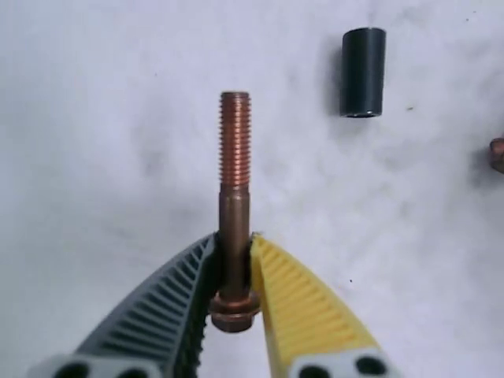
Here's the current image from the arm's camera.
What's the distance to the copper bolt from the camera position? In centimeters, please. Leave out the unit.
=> 10.9
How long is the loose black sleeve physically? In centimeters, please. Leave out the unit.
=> 3.6
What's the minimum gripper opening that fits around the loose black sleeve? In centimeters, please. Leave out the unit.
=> 1.7
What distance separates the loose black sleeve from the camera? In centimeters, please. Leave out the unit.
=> 14.6
